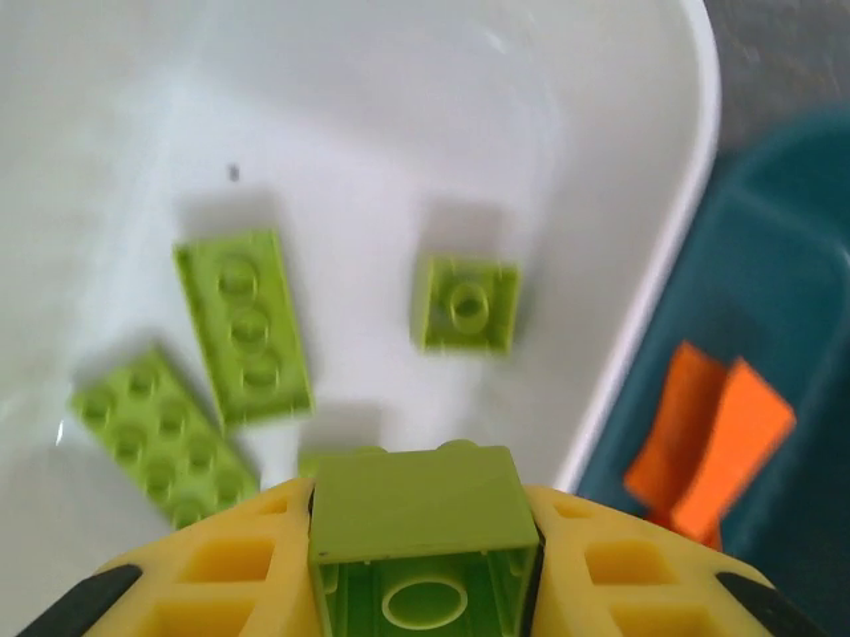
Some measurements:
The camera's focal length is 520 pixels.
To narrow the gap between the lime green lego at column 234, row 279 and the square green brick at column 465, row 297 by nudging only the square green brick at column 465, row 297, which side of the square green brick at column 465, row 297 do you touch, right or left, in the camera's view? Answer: Right
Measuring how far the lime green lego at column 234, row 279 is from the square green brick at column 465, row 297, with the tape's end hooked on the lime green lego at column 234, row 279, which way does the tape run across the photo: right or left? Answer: Right
